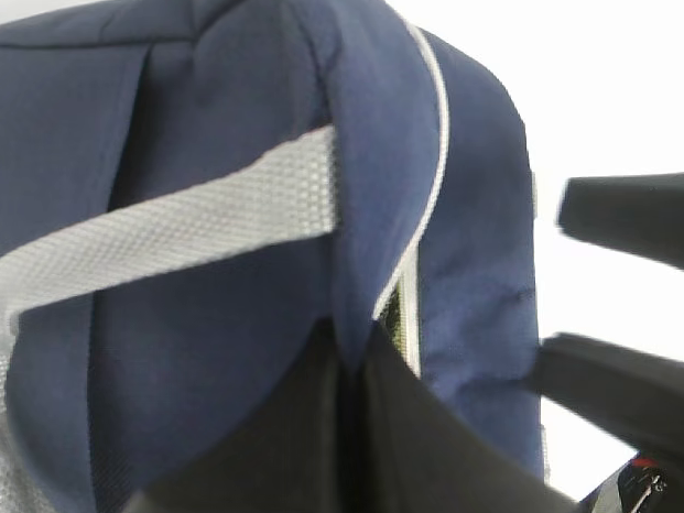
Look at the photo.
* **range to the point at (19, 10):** 269 millimeters
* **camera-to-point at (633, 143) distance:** 588 millimeters
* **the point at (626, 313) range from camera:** 594 millimeters
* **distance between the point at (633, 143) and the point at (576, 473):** 351 millimeters
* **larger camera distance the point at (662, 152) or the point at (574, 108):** the point at (662, 152)
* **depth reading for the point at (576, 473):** 555 millimeters
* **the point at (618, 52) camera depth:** 562 millimeters
